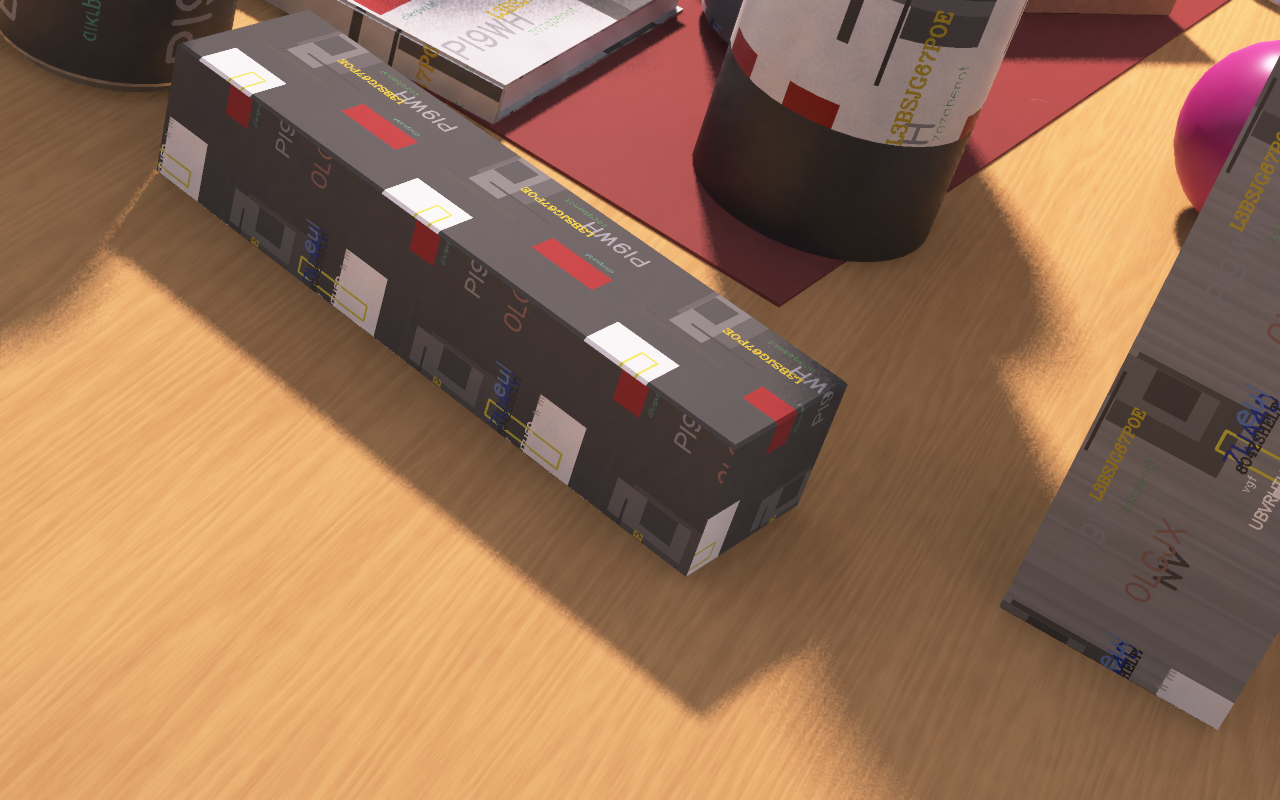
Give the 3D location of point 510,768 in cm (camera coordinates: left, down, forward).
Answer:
(2.6, 7.4, 42.5)

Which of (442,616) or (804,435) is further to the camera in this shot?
(804,435)

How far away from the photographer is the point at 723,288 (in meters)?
0.589

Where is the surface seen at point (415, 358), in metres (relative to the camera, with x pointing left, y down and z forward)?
(0.055, -0.010, 0.518)

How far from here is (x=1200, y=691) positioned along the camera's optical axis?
1.613 feet

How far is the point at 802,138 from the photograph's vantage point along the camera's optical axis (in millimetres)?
595

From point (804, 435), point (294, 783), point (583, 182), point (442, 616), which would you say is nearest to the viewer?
point (294, 783)

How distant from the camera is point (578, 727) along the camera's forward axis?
0.439 meters

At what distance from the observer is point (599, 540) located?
48.8 centimetres

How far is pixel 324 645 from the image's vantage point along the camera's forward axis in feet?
1.435

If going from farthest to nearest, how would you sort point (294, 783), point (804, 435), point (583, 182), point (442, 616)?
1. point (583, 182)
2. point (804, 435)
3. point (442, 616)
4. point (294, 783)

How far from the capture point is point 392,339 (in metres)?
0.521

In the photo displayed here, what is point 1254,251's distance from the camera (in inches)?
17.34

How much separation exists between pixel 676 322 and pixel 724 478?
0.151 feet

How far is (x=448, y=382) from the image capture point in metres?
0.513

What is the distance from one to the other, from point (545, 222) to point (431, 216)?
2.9cm

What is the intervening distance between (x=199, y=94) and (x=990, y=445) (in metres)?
0.225

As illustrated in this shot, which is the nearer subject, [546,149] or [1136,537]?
[1136,537]

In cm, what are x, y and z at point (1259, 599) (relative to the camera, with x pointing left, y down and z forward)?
(-13.9, 4.5, 47.4)

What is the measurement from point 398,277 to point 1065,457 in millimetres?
187

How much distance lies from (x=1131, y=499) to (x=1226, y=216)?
0.073m

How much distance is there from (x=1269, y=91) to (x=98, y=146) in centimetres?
30.1
